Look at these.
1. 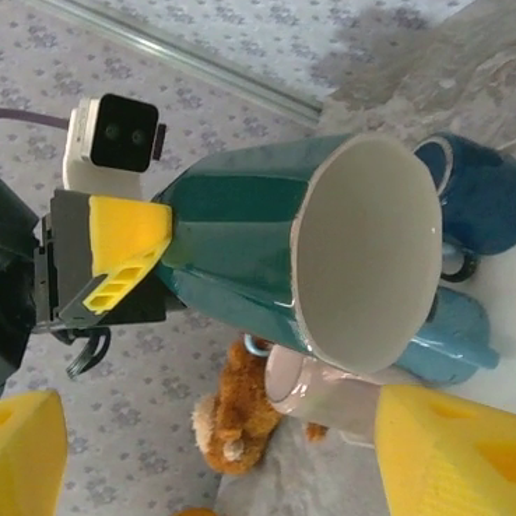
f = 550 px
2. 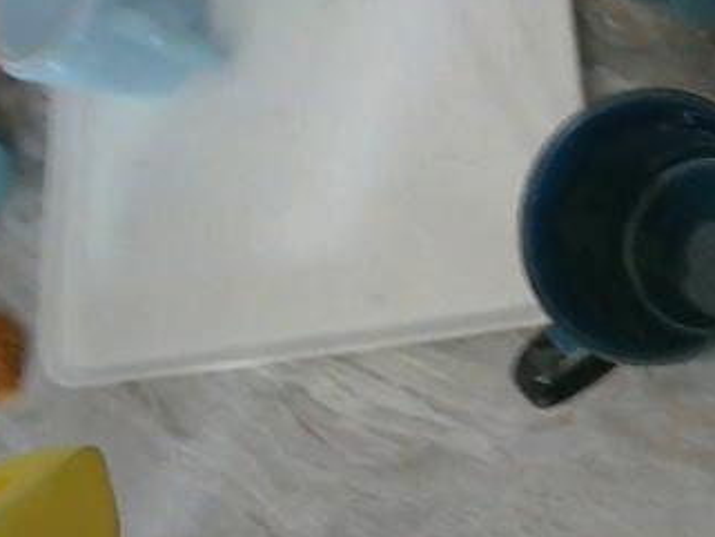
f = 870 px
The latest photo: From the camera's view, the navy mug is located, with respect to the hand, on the right.
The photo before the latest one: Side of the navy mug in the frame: right.
